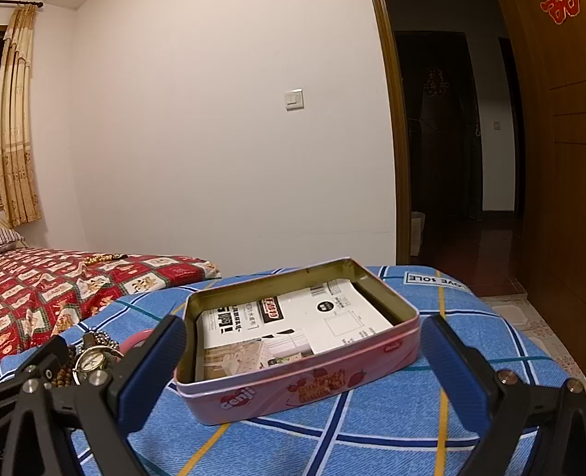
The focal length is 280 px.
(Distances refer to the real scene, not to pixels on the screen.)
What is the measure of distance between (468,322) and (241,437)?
0.778 ft

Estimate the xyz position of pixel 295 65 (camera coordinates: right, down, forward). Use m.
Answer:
(0.007, -0.819, 1.160)

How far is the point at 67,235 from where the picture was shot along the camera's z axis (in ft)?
5.858

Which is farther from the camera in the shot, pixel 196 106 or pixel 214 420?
pixel 196 106

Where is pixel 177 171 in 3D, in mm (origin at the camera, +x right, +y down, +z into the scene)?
(-667, -382, 1500)

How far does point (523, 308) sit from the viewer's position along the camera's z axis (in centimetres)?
108.3

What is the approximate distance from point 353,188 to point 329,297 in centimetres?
101.9

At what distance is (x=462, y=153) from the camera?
233.4 cm

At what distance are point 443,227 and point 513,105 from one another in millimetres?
1561

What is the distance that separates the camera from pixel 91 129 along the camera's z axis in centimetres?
160.5

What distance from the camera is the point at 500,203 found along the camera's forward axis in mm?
2376

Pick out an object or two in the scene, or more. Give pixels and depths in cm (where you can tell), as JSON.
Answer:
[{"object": "dark doorway", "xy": [443, 131], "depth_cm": 231.6}, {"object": "open wooden door", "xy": [585, 154]}, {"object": "open pink tin", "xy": [301, 383], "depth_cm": 18.7}, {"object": "watch", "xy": [92, 362], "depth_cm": 20.8}]

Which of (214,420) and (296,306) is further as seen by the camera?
(296,306)

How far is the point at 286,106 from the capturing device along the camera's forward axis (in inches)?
48.75

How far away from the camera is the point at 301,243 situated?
1.434m

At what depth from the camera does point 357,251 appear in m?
1.371

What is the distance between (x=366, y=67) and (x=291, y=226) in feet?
2.830

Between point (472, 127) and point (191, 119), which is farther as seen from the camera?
point (472, 127)
